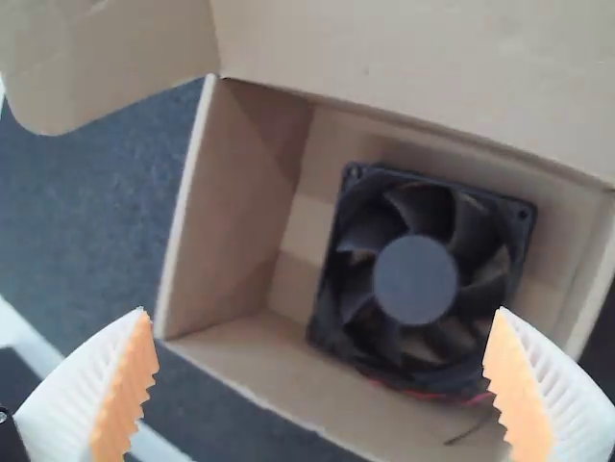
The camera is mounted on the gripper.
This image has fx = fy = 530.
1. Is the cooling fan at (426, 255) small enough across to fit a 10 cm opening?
Yes
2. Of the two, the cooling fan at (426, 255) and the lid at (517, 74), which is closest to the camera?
The lid
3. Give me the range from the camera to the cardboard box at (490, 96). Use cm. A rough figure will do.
15 cm
